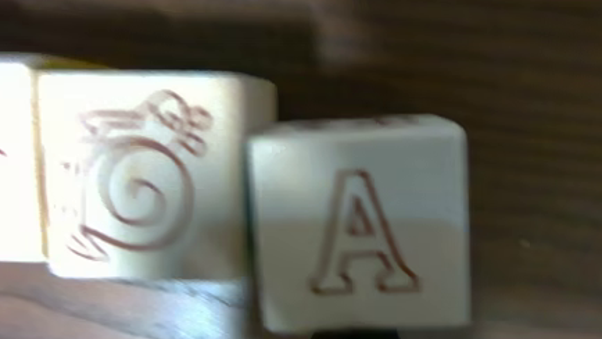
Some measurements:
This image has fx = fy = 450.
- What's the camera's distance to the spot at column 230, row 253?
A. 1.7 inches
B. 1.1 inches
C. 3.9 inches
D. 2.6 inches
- D. 2.6 inches
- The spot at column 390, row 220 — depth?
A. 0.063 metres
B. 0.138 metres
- A. 0.063 metres
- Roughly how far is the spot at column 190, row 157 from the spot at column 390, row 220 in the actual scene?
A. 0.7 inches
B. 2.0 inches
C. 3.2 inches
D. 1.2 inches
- D. 1.2 inches
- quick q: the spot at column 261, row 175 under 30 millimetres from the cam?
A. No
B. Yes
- A. No
